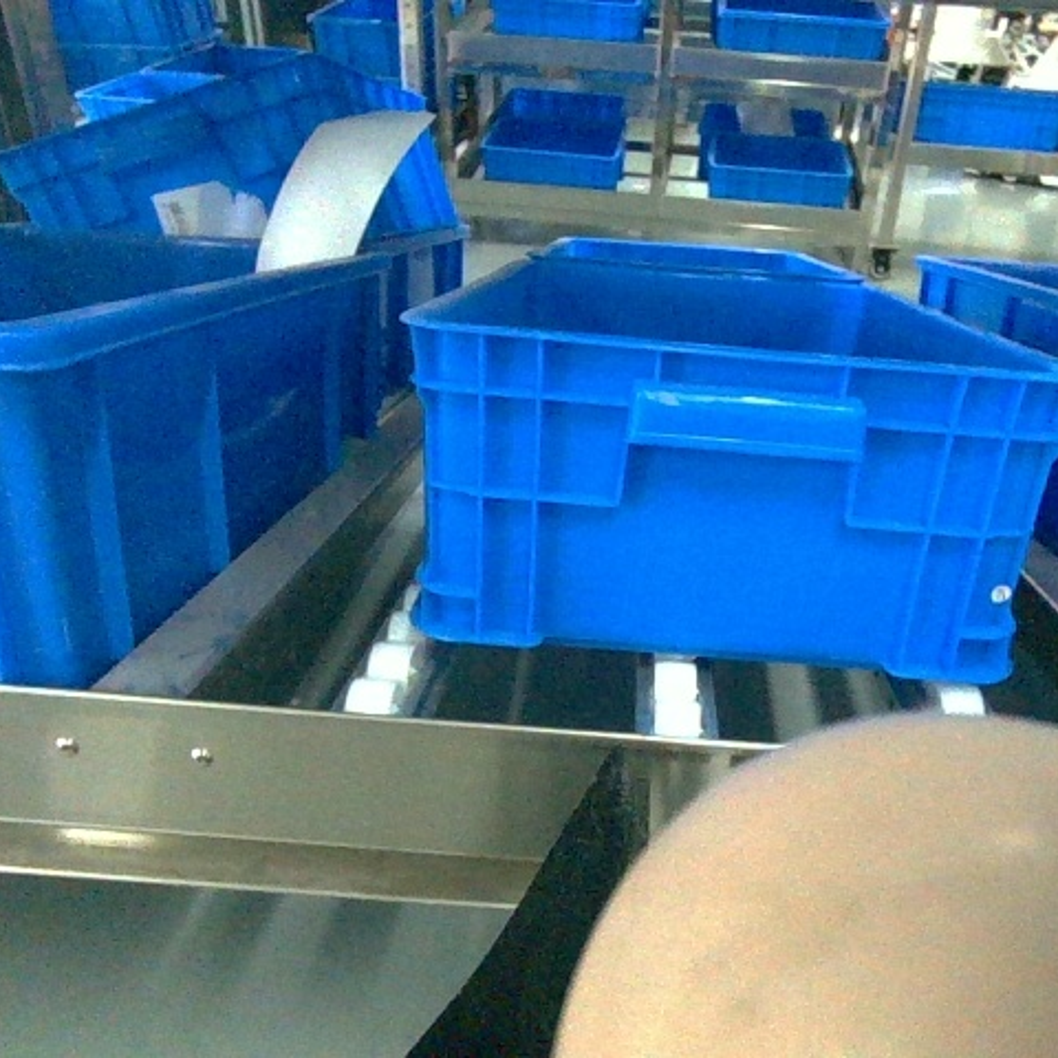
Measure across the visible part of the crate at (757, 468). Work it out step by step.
Actual size ≈ 28.9 cm
Edge pixels: (427, 442), (1042, 492)
Size in pixels = √((1042 - 427)² + (492 - 442)²) = 617 px
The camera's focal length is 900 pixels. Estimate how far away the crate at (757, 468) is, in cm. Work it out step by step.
Depth = focal length · actual size / size in pixels = 900 · 28.9 / 617 = 42.2 cm
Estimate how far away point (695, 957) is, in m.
0.072
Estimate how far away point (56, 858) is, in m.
0.398
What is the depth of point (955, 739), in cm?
8.4
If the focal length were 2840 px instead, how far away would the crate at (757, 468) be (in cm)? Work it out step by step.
Depth = focal length · actual size / size in pixels = 2840 · 28.9 / 617 = 133.0 cm
